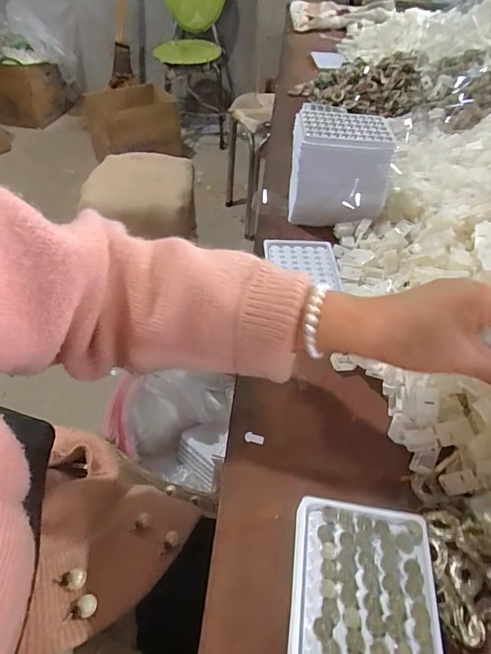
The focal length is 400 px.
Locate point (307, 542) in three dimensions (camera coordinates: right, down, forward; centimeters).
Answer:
(4.6, 15.8, 29.6)

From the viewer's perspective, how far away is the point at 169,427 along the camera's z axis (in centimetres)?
100.6

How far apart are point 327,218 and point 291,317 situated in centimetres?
35.3

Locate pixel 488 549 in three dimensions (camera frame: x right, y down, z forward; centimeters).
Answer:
(17.3, 15.9, 28.7)

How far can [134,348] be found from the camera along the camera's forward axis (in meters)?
0.32

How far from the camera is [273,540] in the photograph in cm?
31.8

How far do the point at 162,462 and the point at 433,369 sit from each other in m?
0.80

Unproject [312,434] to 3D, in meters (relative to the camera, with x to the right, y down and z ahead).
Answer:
(0.063, 0.101, 0.379)

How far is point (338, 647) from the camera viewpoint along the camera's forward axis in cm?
25.5

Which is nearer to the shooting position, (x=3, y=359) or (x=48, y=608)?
(x=3, y=359)

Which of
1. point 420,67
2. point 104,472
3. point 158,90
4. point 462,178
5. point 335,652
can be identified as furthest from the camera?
point 158,90

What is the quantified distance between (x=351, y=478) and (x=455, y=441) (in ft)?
0.31

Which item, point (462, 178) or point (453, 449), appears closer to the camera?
point (453, 449)

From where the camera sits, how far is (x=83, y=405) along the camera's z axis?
0.80 metres

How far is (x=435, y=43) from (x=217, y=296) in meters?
1.38

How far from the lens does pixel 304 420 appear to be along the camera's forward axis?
1.271ft

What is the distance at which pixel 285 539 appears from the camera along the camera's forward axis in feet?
1.04

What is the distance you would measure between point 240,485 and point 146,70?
2612mm

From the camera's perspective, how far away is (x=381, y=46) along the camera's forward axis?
48.97 inches

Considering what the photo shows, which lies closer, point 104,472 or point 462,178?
point 104,472

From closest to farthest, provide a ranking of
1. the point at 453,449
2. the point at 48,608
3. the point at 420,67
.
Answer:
1. the point at 48,608
2. the point at 453,449
3. the point at 420,67

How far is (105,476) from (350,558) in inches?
11.95

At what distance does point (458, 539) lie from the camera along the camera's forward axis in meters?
0.30
